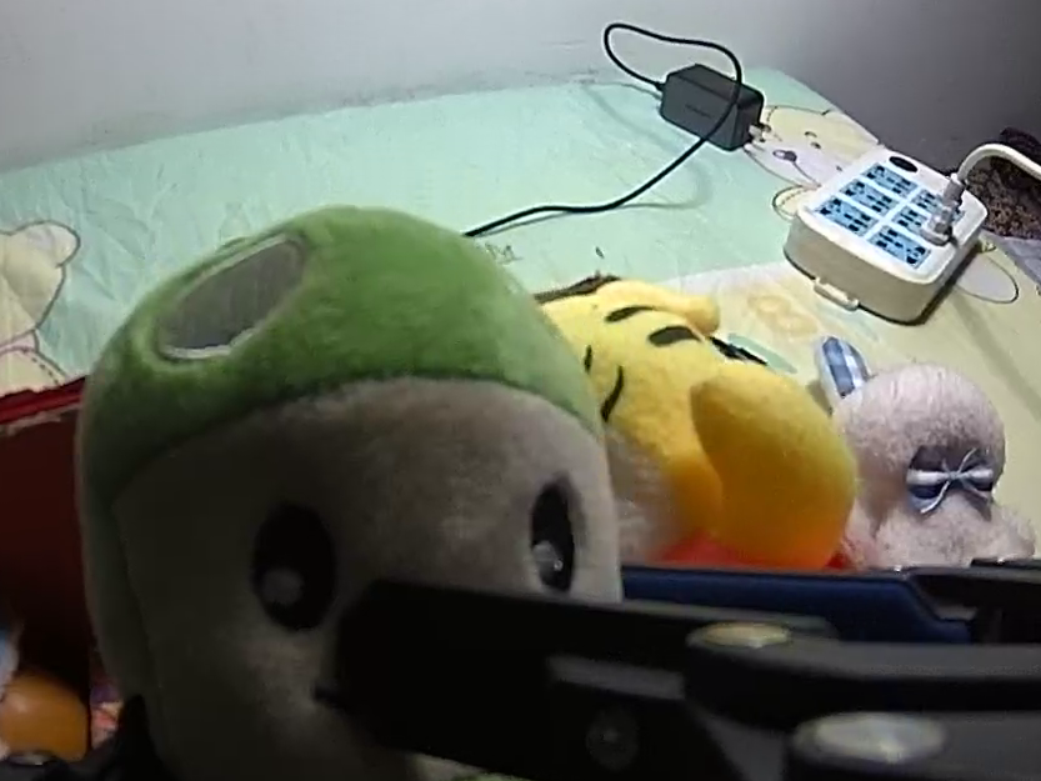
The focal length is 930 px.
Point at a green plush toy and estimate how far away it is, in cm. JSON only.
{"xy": [339, 402], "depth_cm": 10.3}
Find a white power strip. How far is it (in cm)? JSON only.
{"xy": [866, 233], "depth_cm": 48.7}
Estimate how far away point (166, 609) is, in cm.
10.7
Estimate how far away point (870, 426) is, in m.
0.34
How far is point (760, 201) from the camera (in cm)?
56.2
